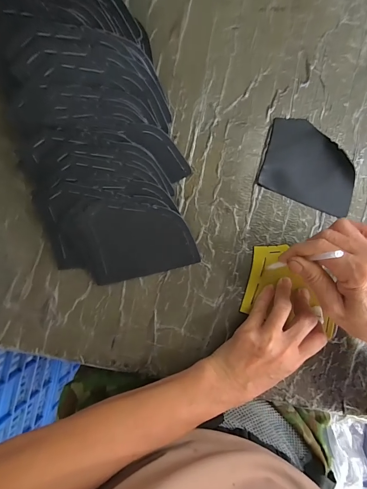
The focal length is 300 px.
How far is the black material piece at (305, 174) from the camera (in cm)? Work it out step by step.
Edge pixels: (265, 146), (354, 182)
Physical size ≈ 10.8 cm
Size in the image = √((354 − 265)² + (182 − 146)²) = 96 px
Depth = focal length × physical size ÷ size in the image = 300 × 10.8 ÷ 96 = 33.8 cm
